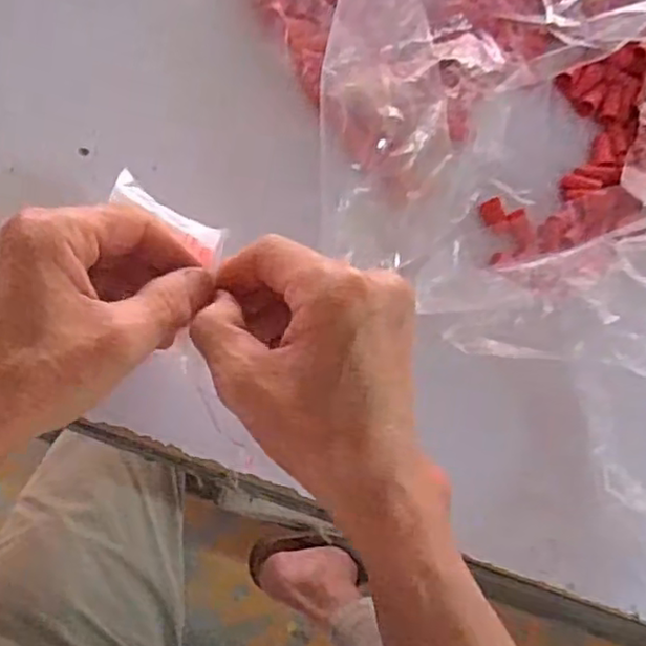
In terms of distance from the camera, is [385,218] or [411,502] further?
[385,218]

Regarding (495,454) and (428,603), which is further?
(495,454)

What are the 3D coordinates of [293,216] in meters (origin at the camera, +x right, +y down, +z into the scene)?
(-0.020, -0.058, 0.416)

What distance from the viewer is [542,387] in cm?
42.8

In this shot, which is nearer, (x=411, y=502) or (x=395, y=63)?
(x=411, y=502)

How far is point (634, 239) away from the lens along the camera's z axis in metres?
0.435

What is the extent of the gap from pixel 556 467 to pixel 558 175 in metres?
0.181

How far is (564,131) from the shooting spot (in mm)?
496

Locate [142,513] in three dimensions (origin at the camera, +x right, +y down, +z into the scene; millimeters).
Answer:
(-153, 161, 559)

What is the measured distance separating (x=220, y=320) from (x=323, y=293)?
49mm

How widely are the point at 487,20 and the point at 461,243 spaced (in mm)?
154

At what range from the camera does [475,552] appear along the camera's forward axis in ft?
1.394

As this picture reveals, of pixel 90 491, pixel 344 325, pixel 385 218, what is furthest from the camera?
pixel 90 491

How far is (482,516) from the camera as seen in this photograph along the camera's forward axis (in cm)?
43.0

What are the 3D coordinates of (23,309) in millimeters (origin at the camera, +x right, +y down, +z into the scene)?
(-114, -5, 254)

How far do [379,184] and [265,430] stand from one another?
0.185m

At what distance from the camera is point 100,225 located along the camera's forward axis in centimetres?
27.8

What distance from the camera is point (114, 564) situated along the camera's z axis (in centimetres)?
51.5

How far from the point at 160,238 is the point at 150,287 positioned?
0.078 feet

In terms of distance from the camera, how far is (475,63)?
431 mm

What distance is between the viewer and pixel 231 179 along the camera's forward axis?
42.3 cm

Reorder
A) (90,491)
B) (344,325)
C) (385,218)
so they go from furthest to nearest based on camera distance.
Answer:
(90,491) > (385,218) > (344,325)

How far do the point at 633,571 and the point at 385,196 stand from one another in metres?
0.252
